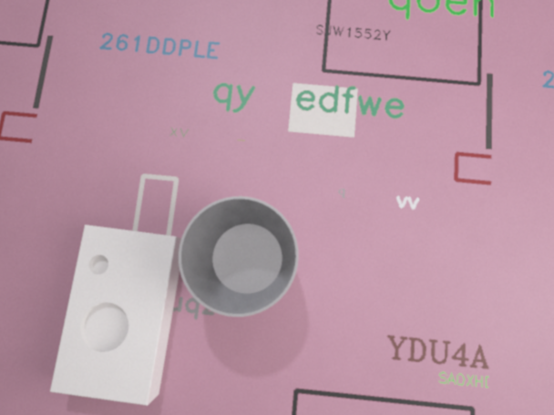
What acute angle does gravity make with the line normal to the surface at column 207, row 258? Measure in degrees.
71 deg
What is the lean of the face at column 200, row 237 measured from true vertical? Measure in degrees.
8 deg
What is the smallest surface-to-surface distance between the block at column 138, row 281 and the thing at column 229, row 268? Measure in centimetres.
1.6 cm
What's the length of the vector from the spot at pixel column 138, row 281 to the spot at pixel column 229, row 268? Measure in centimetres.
6.6 cm
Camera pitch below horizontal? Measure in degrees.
80 deg
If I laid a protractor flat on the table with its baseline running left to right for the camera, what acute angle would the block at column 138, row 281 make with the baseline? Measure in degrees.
82 deg
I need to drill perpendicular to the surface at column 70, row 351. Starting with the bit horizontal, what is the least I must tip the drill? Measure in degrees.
90 deg
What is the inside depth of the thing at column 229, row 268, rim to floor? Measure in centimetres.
5.6 cm
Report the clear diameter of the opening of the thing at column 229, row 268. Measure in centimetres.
7.2 cm
